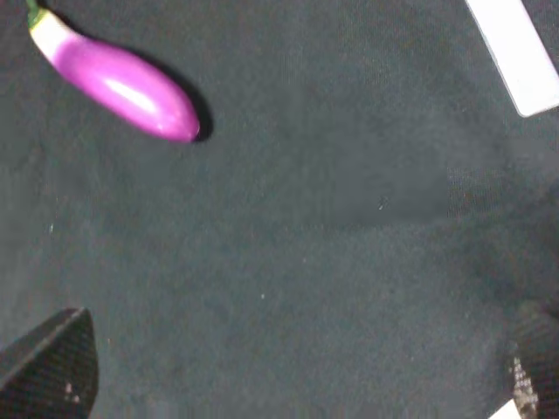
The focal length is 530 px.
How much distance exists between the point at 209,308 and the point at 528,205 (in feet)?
0.869

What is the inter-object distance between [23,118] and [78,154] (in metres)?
0.062

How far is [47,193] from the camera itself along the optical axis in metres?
0.467

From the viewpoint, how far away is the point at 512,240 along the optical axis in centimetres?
41.1

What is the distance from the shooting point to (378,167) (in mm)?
431

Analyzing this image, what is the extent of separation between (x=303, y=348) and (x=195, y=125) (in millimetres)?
202

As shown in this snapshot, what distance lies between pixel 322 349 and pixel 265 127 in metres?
0.188

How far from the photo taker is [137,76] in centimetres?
42.7

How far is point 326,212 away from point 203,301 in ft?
0.409

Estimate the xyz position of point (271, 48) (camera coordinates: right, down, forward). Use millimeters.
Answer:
(-7, -134, 452)

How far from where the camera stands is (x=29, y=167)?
471 mm

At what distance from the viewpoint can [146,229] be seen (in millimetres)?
452

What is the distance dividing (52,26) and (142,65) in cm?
9.2

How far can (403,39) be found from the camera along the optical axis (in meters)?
0.439

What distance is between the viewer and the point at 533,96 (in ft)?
1.376

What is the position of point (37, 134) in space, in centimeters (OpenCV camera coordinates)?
(-21.3, -6.3, 47.3)

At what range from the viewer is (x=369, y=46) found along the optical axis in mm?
442

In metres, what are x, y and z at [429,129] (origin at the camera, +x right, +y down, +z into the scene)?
(0.121, -0.062, 0.429)
